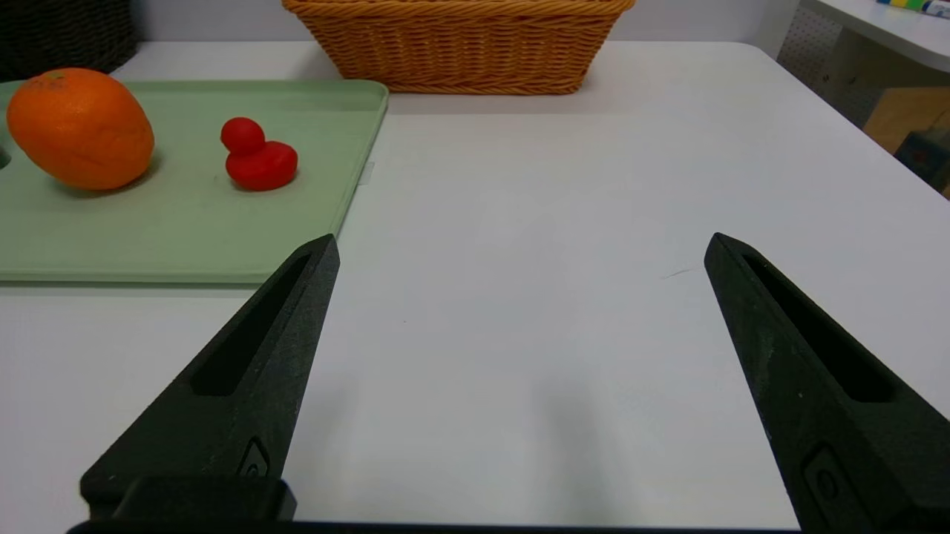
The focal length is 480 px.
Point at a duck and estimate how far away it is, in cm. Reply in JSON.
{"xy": [257, 155], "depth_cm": 31.5}
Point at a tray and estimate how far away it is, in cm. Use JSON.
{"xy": [186, 244], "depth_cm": 28.6}
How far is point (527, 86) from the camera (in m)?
0.44
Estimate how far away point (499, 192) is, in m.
0.33
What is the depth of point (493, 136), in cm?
38.8
